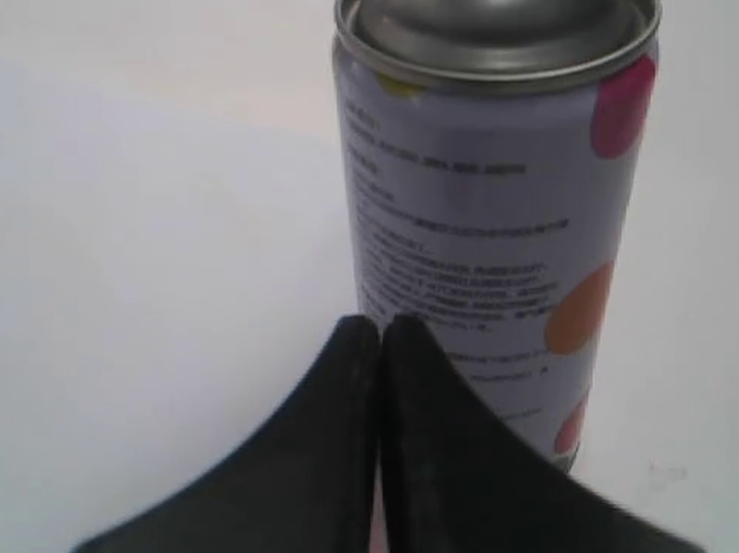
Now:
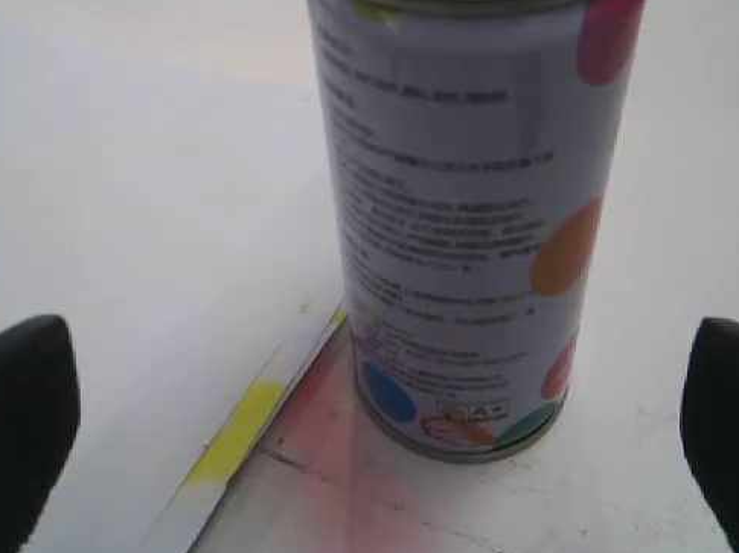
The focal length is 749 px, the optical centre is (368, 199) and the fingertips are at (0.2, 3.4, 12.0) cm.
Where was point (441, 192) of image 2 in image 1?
[459, 255]
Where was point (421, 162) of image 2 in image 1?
[440, 227]
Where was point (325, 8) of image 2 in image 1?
[351, 81]
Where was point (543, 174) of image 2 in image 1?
[557, 240]
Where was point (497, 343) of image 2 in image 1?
[512, 400]
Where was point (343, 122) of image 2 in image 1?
[365, 187]
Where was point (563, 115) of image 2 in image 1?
[576, 185]
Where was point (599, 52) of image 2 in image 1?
[611, 129]
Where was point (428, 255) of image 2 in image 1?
[446, 314]
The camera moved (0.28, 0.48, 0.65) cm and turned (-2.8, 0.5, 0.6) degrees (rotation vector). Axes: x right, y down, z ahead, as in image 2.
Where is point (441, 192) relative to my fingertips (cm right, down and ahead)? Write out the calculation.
In image 1: (459, 255)
Lens distortion: small
Without the rotation = (459, 255) rotated by (2.8, -0.5, -0.6) degrees = (453, 217)
Disparity in y = 217 - 192 = 25 px
Pixels from centre = 217 - 199 = 18 px
Depth = (focal length * move down - pixels from centre * move ahead) / disparity = (749 * 0.48 - 18 * 0.65) / 25 = (359.52 - 11.7) / 25 = 347.82 / 25 = 13.9 cm
Right of the camera = (x - centre x) * depth / focal length = (441 - 368) * 13.9 / 749 = 1.4 cm
Down from the camera = (y - centre y) * depth / focal length = (192 - 199) * 13.9 / 749 = -0.1 cm
Offset = (right, down, depth) - fingertips = (1.4, -0.1, 13.9) - (0.2, 3.4, 12.0) = (1.2, -3.5, 1.9) cm
Between the fingers? no
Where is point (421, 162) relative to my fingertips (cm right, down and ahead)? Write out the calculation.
In image 1: (440, 227)
Lens distortion: small
Without the rotation = (440, 227) rotated by (2.8, -0.5, -0.6) degrees = (433, 190)
Disparity in y = 190 - 162 = 28 px
Pixels from centre = 190 - 199 = -9 px
Depth = (focal length * move down - pixels from centre * move ahead) / disparity = (749 * 0.48 - (-9) * 0.65) / 28 = (359.52 - (-5.85)) / 28 = 365.37 / 28 = 13.0 cm
Right of the camera = (x - centre x) * depth / focal length = (421 - 368) * 13.0 / 749 = 0.9 cm
Down from the camera = (y - centre y) * depth / focal length = (162 - 199) * 13.0 / 749 = -0.6 cm
Offset = (right, down, depth) - fingertips = (0.9, -0.6, 13.0) - (0.2, 3.4, 12.0) = (0.7, -4.0, 1.0) cm
Between the fingers? no
